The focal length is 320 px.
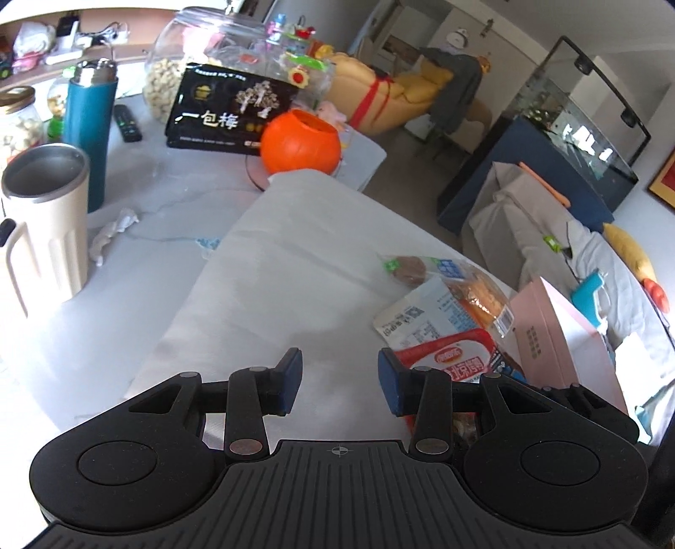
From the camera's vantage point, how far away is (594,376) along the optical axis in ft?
1.24

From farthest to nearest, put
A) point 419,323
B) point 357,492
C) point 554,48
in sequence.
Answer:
point 554,48
point 419,323
point 357,492

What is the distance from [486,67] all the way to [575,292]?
15.789ft

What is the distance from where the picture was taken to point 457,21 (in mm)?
3678

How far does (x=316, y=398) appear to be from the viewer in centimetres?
19.0

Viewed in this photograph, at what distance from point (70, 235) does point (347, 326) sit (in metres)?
0.25

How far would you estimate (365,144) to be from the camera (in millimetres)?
1033

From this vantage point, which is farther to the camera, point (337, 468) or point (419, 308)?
point (419, 308)

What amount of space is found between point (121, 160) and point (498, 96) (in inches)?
203.20

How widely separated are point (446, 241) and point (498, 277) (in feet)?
2.48

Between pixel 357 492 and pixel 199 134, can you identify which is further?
pixel 199 134

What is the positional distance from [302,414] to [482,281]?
26.9 cm

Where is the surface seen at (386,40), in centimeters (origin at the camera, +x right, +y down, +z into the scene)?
(84.7, -422.9, 441.2)

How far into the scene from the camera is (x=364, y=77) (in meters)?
1.44

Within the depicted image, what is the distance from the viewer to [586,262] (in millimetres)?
1400

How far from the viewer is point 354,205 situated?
39.0cm

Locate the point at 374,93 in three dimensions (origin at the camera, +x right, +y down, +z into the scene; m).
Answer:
(0.196, -1.003, 1.498)

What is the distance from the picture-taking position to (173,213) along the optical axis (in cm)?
39.5

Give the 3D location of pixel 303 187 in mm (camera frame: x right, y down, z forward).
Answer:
(-42, -108, 365)

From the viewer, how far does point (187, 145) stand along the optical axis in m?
0.51

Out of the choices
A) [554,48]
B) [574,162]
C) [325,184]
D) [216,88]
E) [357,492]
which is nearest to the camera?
[357,492]

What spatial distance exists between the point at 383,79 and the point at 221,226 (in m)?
1.55

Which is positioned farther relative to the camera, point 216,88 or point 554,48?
point 554,48
